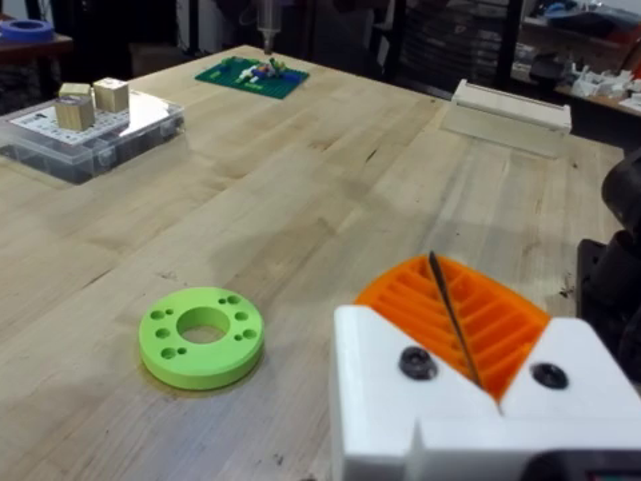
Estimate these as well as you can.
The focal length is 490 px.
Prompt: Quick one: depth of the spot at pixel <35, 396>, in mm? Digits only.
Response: 300

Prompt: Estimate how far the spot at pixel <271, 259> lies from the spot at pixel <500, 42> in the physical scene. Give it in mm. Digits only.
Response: 1439

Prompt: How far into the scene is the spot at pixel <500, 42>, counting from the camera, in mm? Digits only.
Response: 1570

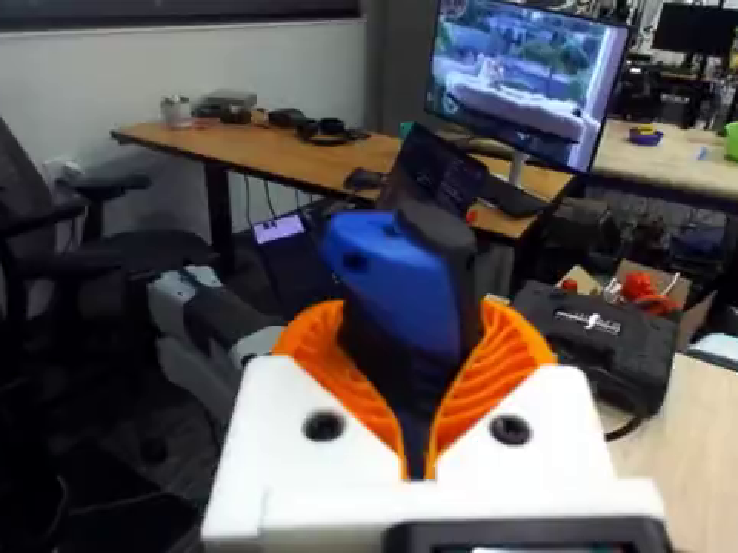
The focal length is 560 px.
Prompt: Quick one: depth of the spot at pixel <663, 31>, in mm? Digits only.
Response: 4843

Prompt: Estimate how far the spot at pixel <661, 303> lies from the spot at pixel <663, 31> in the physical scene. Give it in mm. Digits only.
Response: 4827

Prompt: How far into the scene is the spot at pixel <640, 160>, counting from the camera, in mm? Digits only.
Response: 2124

